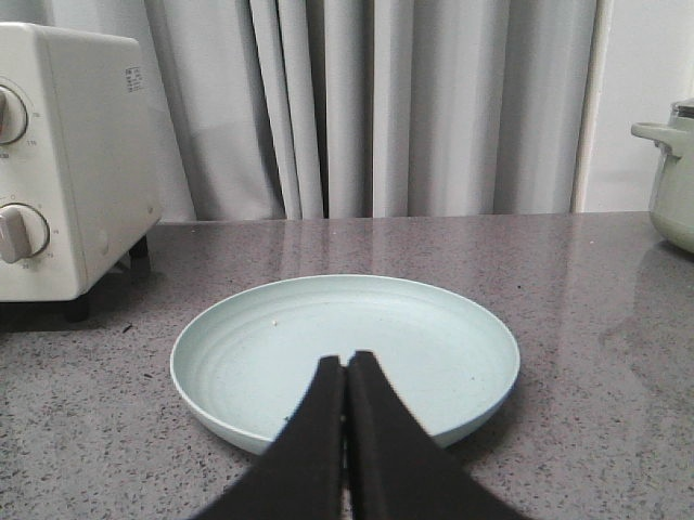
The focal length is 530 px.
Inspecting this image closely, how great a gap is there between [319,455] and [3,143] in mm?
343

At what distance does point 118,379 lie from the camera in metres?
0.325

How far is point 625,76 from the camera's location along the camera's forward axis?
652mm

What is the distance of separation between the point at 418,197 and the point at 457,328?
1.236 feet

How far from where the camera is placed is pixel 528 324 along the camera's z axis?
15.51 inches

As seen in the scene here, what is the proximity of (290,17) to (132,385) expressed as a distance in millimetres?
465

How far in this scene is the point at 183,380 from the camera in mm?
286

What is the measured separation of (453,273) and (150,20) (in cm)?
46.1

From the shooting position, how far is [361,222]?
0.661 metres

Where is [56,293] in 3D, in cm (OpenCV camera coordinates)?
(-20.1, 3.0, 36.7)

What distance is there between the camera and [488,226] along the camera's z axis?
639 mm

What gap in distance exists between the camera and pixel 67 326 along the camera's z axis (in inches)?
15.34

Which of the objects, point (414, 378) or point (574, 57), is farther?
point (574, 57)

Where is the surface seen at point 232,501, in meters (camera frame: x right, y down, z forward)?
(-0.014, 0.030, 0.064)

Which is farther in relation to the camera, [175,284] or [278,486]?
[175,284]

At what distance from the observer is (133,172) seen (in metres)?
0.475

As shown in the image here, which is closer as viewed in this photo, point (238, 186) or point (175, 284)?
point (175, 284)

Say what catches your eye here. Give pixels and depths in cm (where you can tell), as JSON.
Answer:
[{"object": "pale green pot", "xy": [672, 173], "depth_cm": 51.5}, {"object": "pale green plate", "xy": [346, 351]}]
